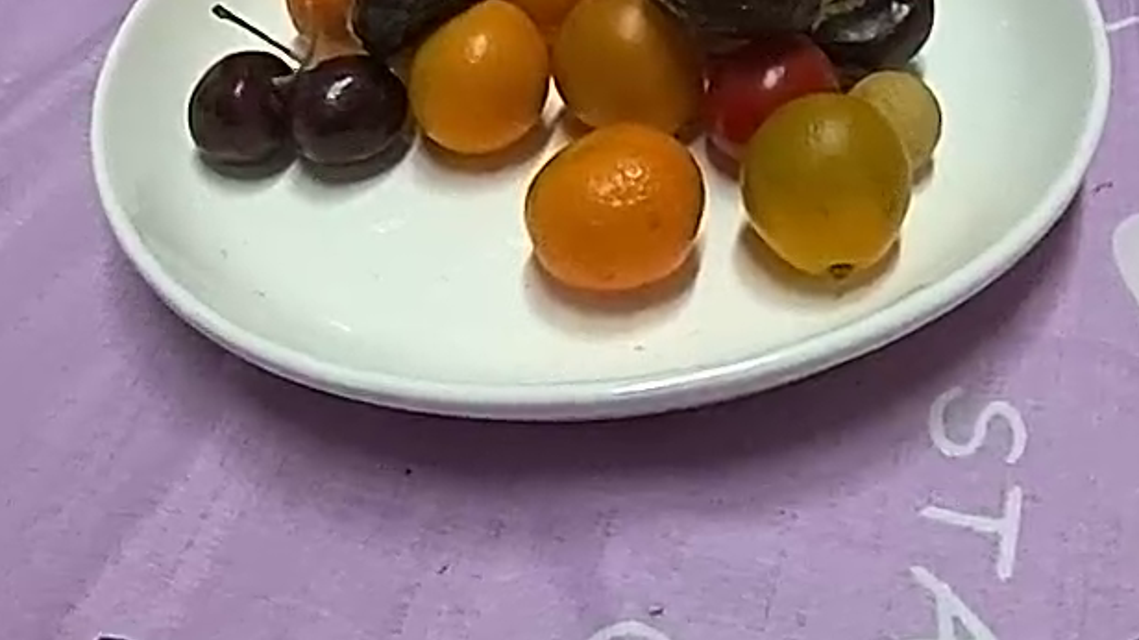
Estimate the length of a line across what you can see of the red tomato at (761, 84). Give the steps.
Actual span ≈ 3.1 cm
Opposite edges: (706, 122), (816, 47)
Span in pixels = √((816 − 706)² + (122 − 47)²) = 133 px
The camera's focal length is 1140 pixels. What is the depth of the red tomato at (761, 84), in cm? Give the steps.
Distance from the camera = focal length × actual span ÷ span in pixels = 1140 × 3.1 ÷ 133 = 26.6 cm
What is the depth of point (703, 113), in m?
0.262
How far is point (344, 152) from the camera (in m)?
0.267
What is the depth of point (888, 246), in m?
0.232
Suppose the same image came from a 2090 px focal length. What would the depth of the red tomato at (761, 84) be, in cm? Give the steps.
Distance from the camera = focal length × actual span ÷ span in pixels = 2090 × 3.1 ÷ 133 = 48.7 cm
